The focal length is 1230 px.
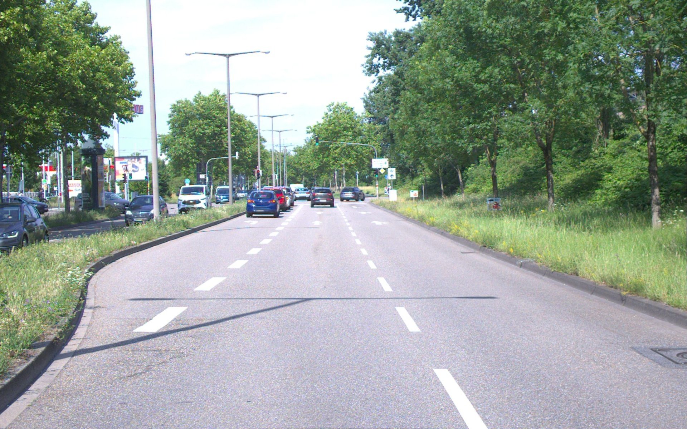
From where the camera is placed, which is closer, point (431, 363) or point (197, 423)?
point (197, 423)

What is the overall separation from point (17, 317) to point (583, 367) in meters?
5.27

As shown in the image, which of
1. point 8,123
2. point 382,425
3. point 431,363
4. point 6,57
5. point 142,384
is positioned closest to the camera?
point 382,425

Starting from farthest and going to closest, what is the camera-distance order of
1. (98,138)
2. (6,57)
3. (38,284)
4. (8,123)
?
(98,138) → (8,123) → (6,57) → (38,284)

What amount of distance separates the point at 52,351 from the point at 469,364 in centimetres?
366

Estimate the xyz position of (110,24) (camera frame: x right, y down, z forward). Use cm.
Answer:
(-1353, -1079, 7187)

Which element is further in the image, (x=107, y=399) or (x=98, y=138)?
(x=98, y=138)

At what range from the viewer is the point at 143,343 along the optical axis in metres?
12.5

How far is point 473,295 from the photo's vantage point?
18.7 m

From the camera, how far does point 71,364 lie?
35.4 feet

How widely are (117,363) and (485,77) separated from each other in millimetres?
34319

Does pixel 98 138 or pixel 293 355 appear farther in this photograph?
pixel 98 138

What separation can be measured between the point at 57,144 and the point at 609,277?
150ft

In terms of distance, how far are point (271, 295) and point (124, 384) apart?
8376mm

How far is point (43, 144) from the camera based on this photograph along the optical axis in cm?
6085

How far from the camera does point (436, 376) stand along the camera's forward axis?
10213 mm

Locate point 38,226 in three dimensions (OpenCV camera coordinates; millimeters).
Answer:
(-7532, 396, 30466)

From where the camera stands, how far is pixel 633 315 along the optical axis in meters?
15.5

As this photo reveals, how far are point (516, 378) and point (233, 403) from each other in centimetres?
253

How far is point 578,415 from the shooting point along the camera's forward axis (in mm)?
8421

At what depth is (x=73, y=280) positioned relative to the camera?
15457mm

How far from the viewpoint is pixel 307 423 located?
319 inches

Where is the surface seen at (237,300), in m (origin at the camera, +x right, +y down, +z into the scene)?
(-1.47, 1.28, 17.42)
